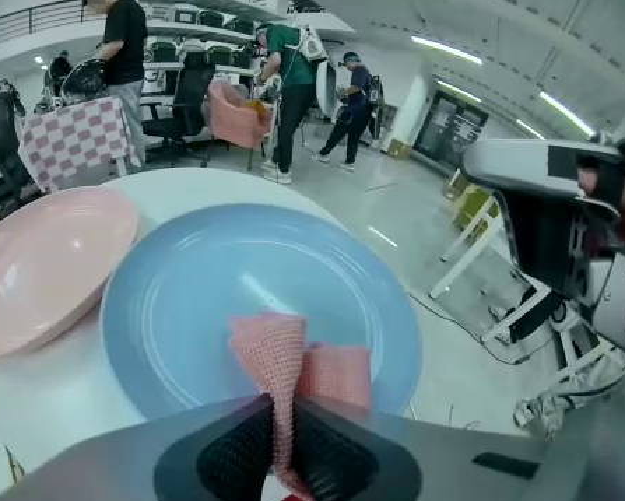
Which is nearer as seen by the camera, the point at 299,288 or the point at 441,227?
the point at 299,288

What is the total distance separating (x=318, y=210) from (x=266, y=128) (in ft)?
7.344

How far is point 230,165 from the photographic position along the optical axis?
6.848ft

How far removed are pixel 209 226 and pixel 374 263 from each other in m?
0.181

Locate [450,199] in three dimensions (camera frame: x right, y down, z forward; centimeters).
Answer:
(271.3, -106.2, 393.5)

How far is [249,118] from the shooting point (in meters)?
1.832

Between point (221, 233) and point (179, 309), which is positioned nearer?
point (179, 309)

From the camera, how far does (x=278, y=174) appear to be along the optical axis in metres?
2.039

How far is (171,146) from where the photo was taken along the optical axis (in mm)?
1733

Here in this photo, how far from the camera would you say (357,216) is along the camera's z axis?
77.96 inches

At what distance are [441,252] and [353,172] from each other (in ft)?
5.335

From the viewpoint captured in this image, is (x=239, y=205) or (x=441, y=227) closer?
(x=239, y=205)

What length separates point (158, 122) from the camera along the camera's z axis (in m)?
1.514

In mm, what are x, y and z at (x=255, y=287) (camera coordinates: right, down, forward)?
(-59, 38, 209)

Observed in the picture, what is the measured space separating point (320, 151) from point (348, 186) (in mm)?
878

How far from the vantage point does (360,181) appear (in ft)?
9.125

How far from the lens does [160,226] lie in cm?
16.6

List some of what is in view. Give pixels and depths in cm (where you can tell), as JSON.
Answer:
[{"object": "pink cloth", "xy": [302, 365]}, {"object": "blue plate", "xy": [199, 284], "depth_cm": 17.8}]
